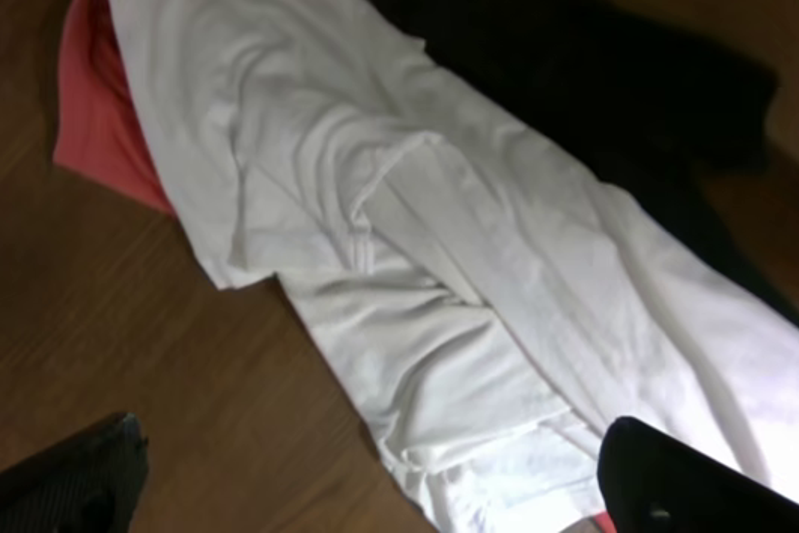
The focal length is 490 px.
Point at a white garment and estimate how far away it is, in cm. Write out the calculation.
Location: (324, 140)
Endpoints: (361, 414), (564, 154)
Span in pixels = √((564 − 361)² + (414 − 154)²) = 330 px
Physical span ≈ 19.9 cm
Depth = focal length × physical span / span in pixels = 490 × 19.9 / 330 = 29.5 cm
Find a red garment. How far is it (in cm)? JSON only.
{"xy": [100, 148], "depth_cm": 28.8}
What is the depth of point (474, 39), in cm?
31.0
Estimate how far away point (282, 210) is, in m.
0.278
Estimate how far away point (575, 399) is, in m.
0.286
